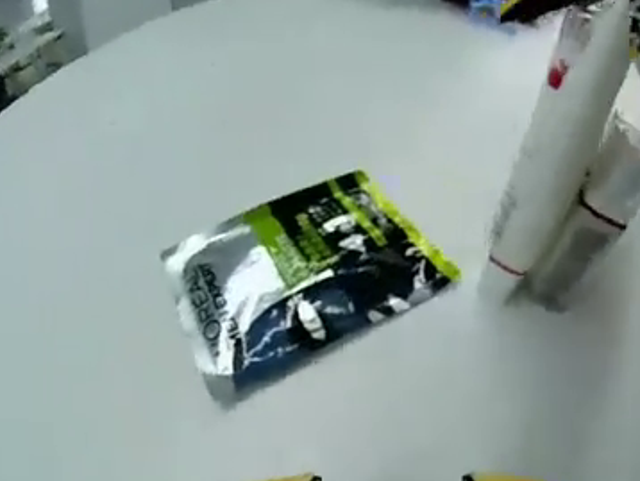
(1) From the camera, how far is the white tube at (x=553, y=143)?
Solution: The distance between the lens and the white tube at (x=553, y=143) is 13.0 cm.
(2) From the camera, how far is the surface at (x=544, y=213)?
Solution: The distance between the lens and the surface at (x=544, y=213) is 15.4 cm.
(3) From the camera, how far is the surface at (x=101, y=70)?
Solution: The distance between the lens and the surface at (x=101, y=70) is 59.0 cm.
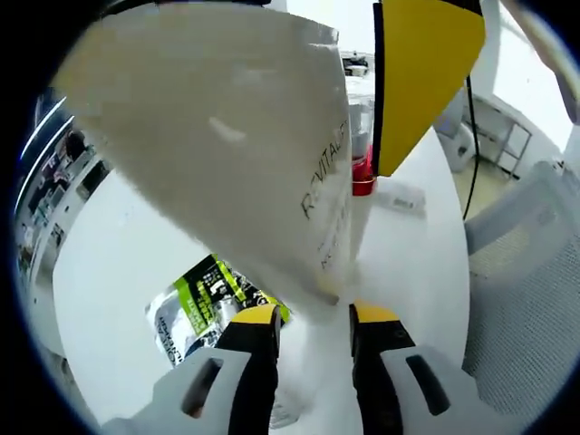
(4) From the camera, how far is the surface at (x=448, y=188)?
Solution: The distance between the lens and the surface at (x=448, y=188) is 24.9 cm.
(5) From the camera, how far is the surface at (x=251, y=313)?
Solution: The distance between the lens and the surface at (x=251, y=313) is 9.2 cm.
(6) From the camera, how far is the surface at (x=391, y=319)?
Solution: The distance between the lens and the surface at (x=391, y=319) is 8.1 cm.
